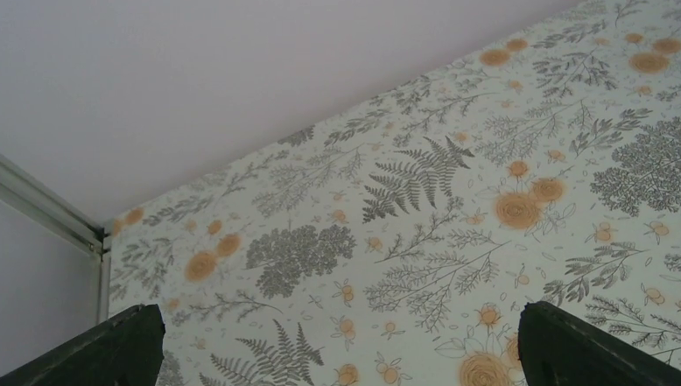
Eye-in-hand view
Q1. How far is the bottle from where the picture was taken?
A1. No bottle in view, so I can't say.

Q2. How far is the surface at column 517, row 215 from me, looking through this camera?
A2. 395 millimeters

Q3. Along the viewing direction, how far away is the metal corner post?
A3. 463 millimeters

Q4. The surface at column 21, row 315 to the surface at column 354, row 104, how far?
A4. 479 millimeters

